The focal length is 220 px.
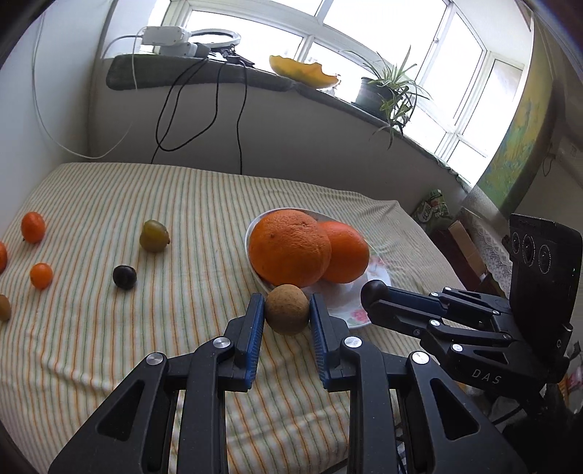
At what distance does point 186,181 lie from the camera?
312 mm

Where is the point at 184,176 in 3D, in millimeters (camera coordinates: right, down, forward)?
(-164, -104, 320)

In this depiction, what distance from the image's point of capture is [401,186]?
29.56 inches

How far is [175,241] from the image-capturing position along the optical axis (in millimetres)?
228

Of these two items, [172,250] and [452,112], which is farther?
[452,112]

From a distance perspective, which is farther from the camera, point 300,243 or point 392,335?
point 392,335

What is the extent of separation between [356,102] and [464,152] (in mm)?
1771

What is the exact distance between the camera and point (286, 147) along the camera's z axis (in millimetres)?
528

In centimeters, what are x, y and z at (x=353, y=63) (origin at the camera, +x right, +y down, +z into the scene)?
(40.7, -109.2, 100.2)

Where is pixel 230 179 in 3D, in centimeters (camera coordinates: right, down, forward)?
(-9.6, -10.6, 36.2)

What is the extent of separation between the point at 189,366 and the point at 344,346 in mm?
57

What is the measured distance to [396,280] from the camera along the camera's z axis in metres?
0.311

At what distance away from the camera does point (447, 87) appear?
1.175m

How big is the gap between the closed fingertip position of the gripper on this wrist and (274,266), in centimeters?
4.5

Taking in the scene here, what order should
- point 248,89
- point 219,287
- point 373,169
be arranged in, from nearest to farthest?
1. point 219,287
2. point 248,89
3. point 373,169

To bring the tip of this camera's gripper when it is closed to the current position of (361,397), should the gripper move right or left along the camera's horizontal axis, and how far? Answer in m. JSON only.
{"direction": "right", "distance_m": 0.022}

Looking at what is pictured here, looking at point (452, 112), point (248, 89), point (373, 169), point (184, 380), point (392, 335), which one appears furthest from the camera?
point (452, 112)

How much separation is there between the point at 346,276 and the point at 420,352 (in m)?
0.161

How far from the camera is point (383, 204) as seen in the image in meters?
0.517

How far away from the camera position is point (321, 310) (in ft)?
0.333

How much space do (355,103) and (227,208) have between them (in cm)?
57.2

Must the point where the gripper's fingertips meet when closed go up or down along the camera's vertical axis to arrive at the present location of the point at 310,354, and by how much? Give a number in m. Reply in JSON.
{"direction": "down", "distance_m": 0.066}

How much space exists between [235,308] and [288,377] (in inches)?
3.09

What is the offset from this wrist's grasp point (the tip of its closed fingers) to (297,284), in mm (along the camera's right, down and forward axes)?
(9, -1, 47)

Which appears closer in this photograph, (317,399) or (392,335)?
(317,399)

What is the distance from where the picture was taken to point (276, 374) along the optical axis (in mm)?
158

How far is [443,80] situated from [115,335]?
2226mm
